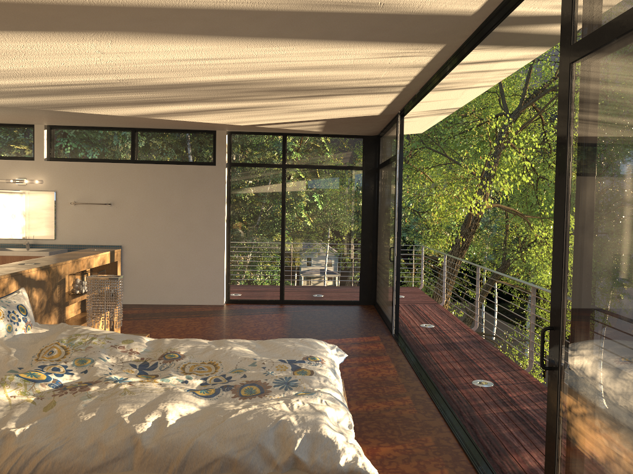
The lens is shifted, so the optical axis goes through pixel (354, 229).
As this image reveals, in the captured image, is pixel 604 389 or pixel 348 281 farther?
pixel 348 281

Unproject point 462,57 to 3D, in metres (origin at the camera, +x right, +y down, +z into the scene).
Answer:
(0.74, -1.18, 3.75)

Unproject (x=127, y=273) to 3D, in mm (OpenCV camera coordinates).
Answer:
(-3195, 622, 7665)

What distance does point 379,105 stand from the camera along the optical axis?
540 cm

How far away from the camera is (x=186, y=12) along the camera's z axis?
7.59 feet

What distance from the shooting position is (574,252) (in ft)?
6.40

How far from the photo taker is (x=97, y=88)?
11.0 ft

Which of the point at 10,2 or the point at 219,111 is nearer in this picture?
the point at 10,2

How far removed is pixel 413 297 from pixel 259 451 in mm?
6877

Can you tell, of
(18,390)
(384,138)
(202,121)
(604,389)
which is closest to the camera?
(604,389)

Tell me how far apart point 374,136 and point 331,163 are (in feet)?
2.43

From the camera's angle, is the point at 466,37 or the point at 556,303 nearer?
the point at 556,303

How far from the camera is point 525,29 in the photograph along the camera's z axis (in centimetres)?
334

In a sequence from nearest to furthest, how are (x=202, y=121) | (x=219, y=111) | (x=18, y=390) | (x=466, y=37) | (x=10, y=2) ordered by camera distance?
(x=10, y=2) < (x=18, y=390) < (x=466, y=37) < (x=219, y=111) < (x=202, y=121)

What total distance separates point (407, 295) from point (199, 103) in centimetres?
563

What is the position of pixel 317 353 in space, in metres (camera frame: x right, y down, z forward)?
(-0.22, 0.72, 3.17)

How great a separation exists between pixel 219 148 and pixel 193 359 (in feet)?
17.0

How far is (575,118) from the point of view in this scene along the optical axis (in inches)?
77.1

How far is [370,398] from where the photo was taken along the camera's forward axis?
162 inches

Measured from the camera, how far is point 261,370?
280 cm

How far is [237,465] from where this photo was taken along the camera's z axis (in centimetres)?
197

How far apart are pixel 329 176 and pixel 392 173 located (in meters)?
1.73

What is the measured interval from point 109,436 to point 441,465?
183 centimetres
